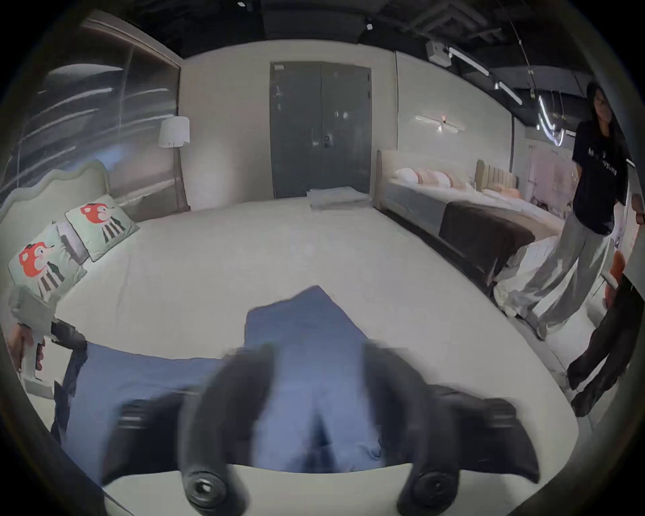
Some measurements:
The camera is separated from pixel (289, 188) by 2573 mm.
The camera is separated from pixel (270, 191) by 2543 mm.
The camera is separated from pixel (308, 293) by 359 mm.
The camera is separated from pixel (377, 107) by 2146 mm.
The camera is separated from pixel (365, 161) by 2543 mm.
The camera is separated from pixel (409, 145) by 2464 mm.
